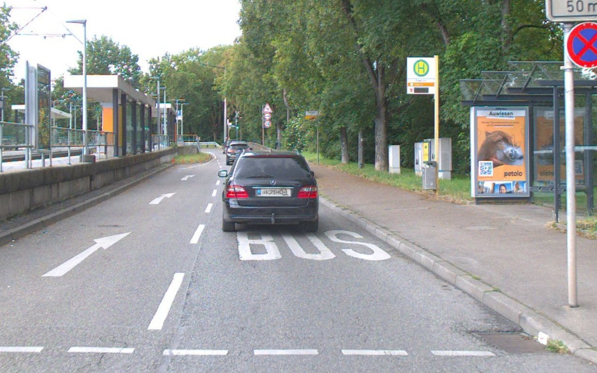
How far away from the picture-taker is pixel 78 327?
22.1ft

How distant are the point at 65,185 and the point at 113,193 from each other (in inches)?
152

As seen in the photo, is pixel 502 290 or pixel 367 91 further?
pixel 367 91

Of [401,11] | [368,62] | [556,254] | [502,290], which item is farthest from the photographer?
[368,62]

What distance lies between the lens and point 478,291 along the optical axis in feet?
28.0

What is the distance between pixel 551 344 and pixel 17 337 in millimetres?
4391

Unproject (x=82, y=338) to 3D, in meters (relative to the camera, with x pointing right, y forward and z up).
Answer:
(-1.78, 6.38, -1.19)

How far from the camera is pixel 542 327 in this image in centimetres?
685

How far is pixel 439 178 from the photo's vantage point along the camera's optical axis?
24.8m

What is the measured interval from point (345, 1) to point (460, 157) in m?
8.83

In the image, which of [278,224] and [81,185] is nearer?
[278,224]

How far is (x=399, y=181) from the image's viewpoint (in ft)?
86.0

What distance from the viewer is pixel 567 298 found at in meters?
7.64

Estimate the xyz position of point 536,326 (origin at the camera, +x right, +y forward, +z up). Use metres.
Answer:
(2.09, 6.89, -1.18)

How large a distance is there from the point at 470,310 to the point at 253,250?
185 inches

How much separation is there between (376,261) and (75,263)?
13.5 feet

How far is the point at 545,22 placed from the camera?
24459 mm

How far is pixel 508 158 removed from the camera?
1803cm

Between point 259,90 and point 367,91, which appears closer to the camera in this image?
point 367,91

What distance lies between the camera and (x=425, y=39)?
23.0 metres

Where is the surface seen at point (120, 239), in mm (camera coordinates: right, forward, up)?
(-3028, 13131, -854)

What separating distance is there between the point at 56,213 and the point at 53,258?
5.48 m

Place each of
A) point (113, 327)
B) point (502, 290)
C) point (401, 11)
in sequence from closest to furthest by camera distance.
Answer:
point (113, 327) < point (502, 290) < point (401, 11)
